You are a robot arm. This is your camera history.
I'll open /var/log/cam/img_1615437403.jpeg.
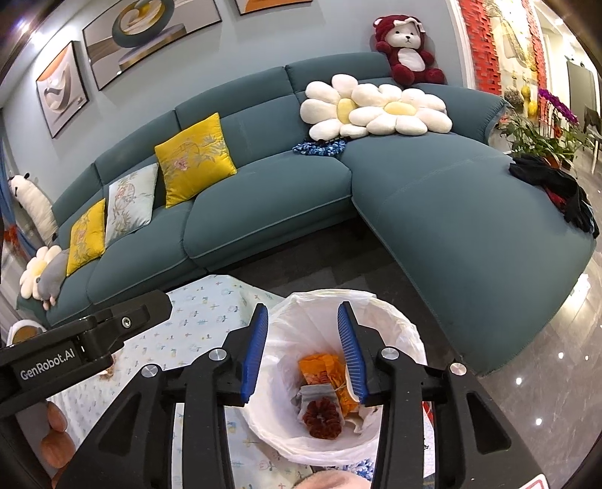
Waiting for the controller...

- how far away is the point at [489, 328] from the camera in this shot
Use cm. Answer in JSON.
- {"value_cm": 30.7}
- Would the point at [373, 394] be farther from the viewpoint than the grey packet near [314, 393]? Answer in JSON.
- {"value": false}
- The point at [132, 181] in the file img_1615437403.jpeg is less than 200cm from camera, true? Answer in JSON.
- {"value": true}
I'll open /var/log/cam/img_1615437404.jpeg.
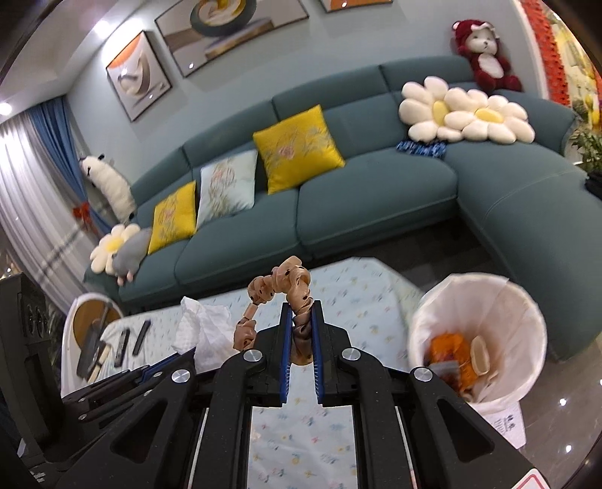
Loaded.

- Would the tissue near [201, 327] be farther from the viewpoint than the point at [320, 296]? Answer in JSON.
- {"value": false}
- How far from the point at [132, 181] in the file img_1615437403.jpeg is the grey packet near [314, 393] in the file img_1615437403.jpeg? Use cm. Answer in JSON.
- {"value_cm": 133.8}
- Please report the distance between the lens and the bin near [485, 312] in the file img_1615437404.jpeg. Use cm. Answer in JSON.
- {"value_cm": 36.2}
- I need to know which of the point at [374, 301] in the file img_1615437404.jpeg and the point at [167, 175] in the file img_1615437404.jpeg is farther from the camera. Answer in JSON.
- {"value": "point at [167, 175] in the file img_1615437404.jpeg"}
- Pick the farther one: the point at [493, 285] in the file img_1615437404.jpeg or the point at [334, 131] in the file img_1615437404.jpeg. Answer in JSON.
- {"value": "point at [334, 131] in the file img_1615437404.jpeg"}
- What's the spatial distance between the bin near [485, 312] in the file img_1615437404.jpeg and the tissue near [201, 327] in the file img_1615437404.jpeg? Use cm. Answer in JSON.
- {"value_cm": 50.5}
